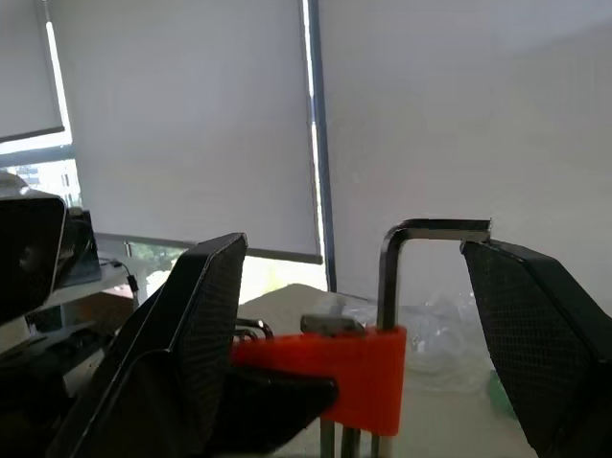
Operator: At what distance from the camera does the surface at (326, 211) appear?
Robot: Roughly 87.2 cm
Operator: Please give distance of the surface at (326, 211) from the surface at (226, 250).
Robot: Roughly 78.8 cm
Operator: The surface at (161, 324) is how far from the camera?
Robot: Roughly 6.2 cm
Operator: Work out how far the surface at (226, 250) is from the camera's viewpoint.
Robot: Roughly 8.7 cm
